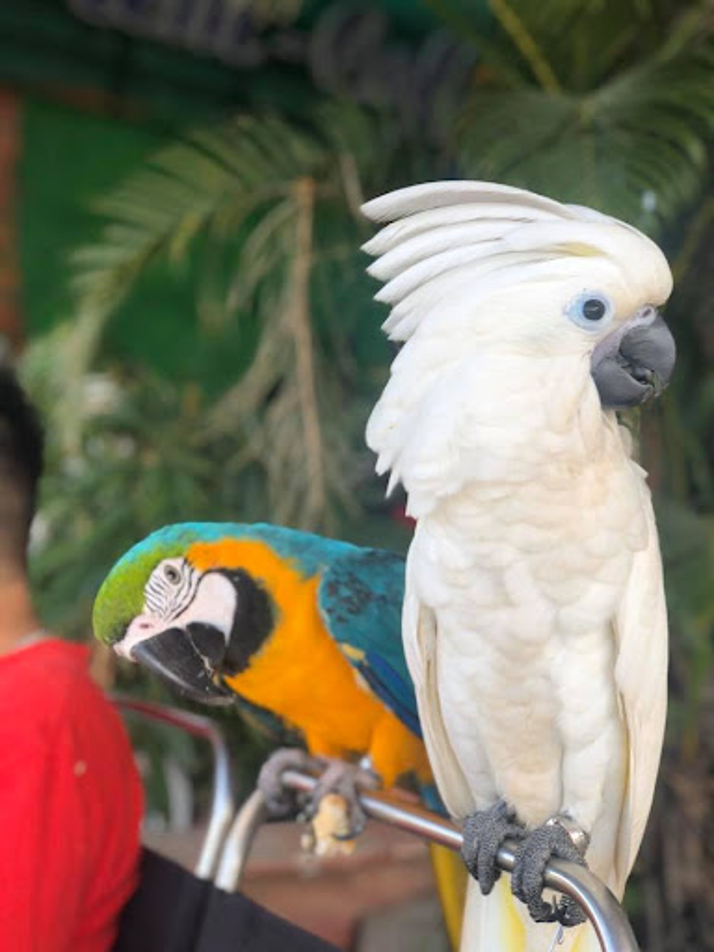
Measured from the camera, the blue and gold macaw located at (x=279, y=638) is 0.995 meters away.
